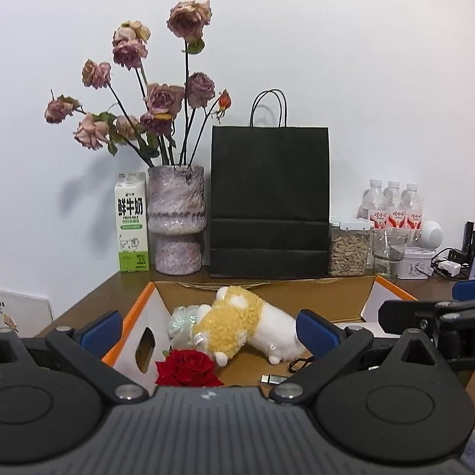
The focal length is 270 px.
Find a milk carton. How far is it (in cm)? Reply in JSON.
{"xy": [129, 188], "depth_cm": 60.5}
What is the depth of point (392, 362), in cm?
6.5
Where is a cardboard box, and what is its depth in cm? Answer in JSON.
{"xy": [346, 299], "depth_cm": 36.3}
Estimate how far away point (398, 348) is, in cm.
7.2
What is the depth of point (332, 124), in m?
0.60
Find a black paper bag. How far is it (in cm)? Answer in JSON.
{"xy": [269, 205], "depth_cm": 56.0}
